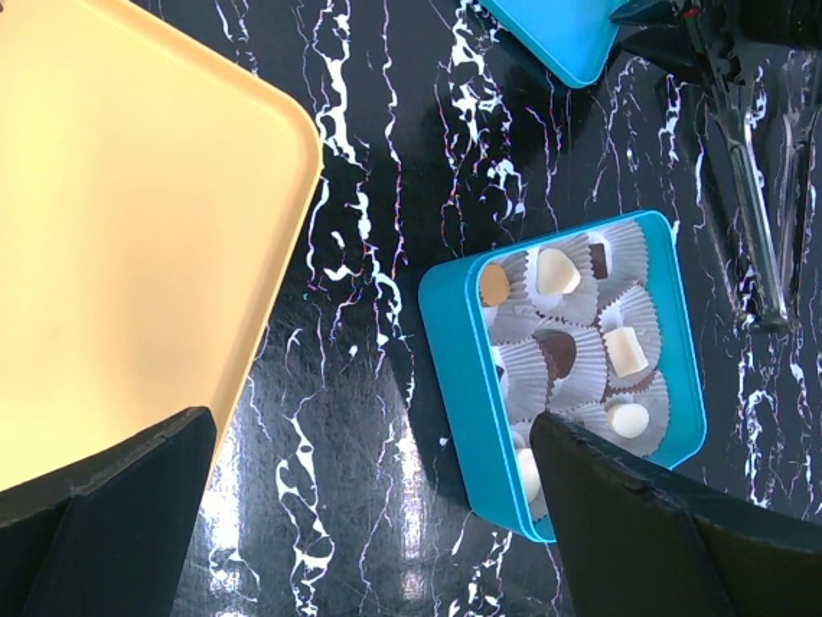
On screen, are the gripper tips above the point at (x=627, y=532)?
Yes.
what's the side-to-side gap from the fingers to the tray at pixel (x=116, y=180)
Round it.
13 cm to the left.
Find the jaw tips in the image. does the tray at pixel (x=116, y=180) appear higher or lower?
Higher.
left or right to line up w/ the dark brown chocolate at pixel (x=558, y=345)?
Right.
